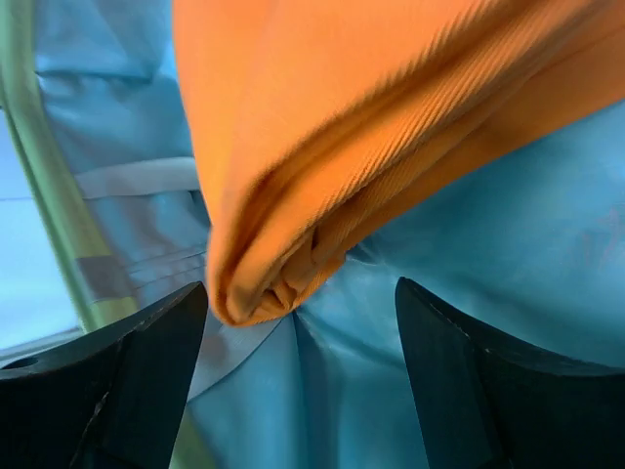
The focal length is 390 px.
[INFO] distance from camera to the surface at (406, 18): 9 centimeters
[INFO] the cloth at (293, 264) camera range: 15 centimeters
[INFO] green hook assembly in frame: false
